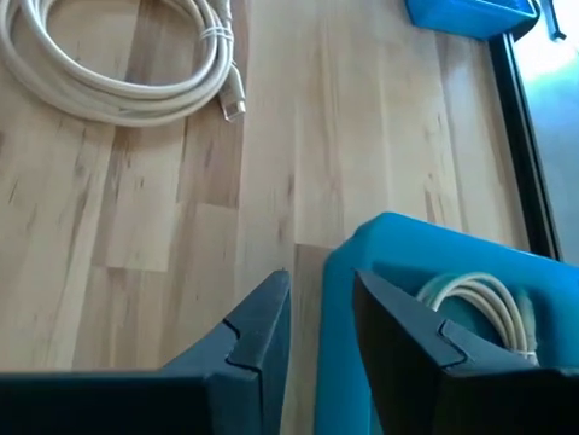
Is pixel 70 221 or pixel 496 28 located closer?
pixel 70 221

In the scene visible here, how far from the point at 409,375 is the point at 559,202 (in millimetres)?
2321

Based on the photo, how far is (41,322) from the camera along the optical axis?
0.685 ft

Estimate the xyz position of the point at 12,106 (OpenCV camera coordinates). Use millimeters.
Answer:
(-168, -67, 234)

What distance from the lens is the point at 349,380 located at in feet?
0.726

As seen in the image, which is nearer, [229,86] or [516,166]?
[229,86]

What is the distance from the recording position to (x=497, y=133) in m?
0.450

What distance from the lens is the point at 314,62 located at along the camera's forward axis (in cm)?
35.7

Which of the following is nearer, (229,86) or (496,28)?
(229,86)

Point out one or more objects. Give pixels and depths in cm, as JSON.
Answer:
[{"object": "bin", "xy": [475, 302], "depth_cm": 33.5}]

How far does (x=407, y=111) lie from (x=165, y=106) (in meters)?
0.246

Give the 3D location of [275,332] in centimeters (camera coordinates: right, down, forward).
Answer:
(-0.3, 2.1, 7.1)

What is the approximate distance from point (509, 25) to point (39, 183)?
51.9 cm

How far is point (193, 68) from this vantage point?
0.299 meters

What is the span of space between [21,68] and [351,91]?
0.851 feet

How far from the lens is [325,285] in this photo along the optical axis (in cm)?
28.7

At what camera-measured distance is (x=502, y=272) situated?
1.054ft

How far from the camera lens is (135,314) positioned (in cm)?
23.0
